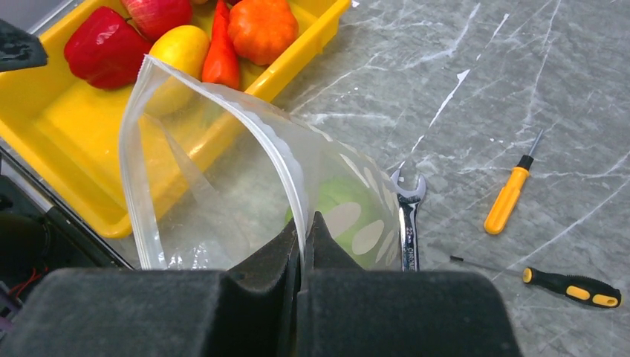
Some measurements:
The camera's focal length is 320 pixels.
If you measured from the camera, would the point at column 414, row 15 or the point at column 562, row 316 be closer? Closer: the point at column 562, row 316
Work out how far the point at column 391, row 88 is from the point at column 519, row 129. Around 0.160m, point to point.
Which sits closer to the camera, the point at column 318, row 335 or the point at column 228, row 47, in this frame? Going with the point at column 318, row 335.
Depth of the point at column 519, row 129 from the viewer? Around 0.383m.
